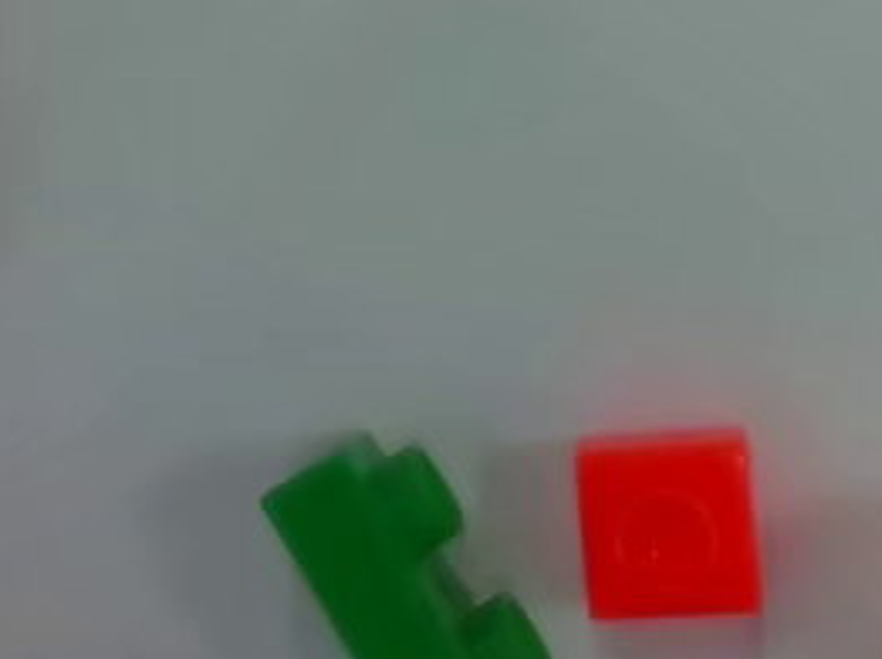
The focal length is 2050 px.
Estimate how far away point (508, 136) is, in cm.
19.4
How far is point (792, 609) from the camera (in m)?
0.190
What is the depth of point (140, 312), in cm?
19.9
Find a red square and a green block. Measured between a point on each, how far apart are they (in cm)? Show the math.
Red square: at (667, 501), depth ≈ 18.4 cm
Green block: at (366, 518), depth ≈ 18.2 cm
Offset across the image ≈ 2.7 cm
Depth offset = 18.4 − 18.2 = 0.2 cm
Distance = √(offset across the image² + depth offset²) = √(2.7² + 0.2²) = 2.7 cm
